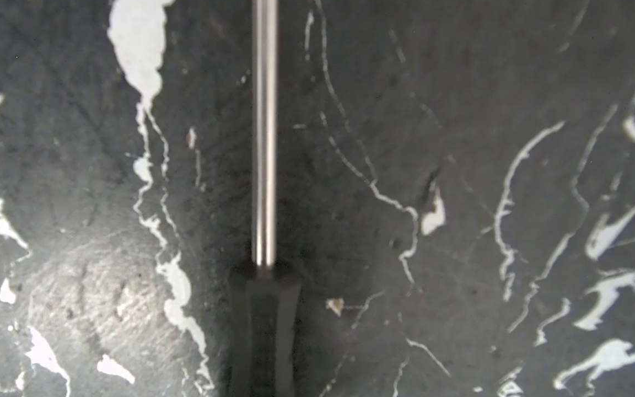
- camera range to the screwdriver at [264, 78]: 7.3 cm
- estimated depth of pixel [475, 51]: 7.9 cm
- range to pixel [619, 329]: 10.6 cm
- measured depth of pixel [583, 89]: 8.5 cm
